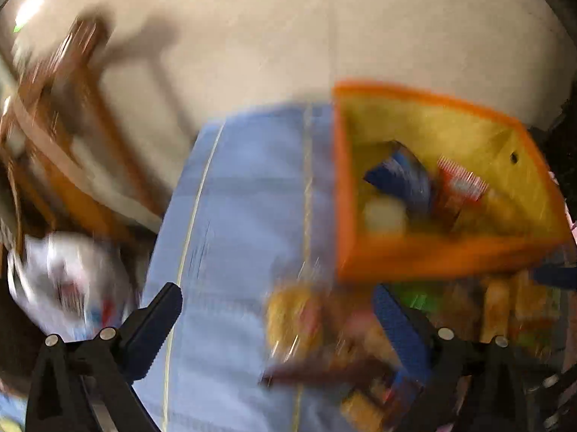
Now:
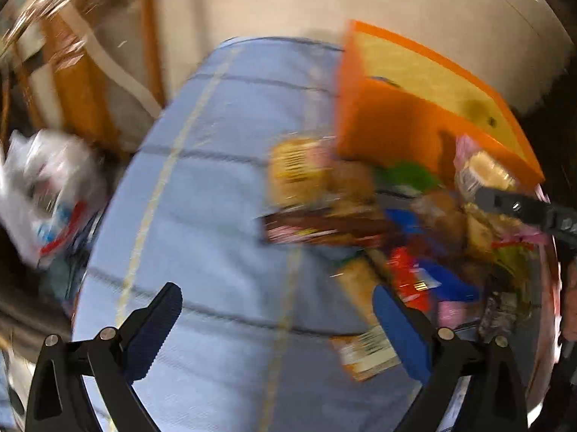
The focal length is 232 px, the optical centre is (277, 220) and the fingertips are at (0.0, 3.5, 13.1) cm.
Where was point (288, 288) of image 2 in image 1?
[293, 417]
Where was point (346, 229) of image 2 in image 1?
[343, 374]
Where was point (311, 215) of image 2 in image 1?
[311, 364]
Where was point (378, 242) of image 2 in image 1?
[376, 377]
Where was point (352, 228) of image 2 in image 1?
[349, 371]
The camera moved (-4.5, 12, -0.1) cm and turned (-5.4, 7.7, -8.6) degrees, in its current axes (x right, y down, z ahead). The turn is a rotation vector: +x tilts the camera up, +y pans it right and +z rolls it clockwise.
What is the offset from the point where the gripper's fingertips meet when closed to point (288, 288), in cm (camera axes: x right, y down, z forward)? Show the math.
Match in image 1: (293, 417)
Lens distortion: too large to triangulate
Estimated depth ≈ 18.3 cm
Right of the camera = (x - centre x) × depth / focal length = (288 - 277) × 18.3 / 232 = 0.9 cm
Down from the camera = (y - centre y) × depth / focal length = (288 - 220) × 18.3 / 232 = 5.4 cm
From the fingertips = (right, down, depth) - fingertips = (0.9, 5.4, 18.3) - (0.0, 3.5, 13.1) = (0.9, 1.9, 5.2) cm
Between the fingers? no
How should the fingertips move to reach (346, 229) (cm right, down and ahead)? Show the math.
Match in image 1: (343, 374)
Lens distortion: too large to triangulate
Estimated depth ≈ 19.7 cm
Right of the camera ≈ 6.0 cm
Down from the camera ≈ 0.7 cm
From the fingertips = (right, down, depth) - fingertips = (6.0, 0.7, 19.7) - (0.0, 3.5, 13.1) = (6.0, -2.8, 6.6) cm
Between the fingers? no
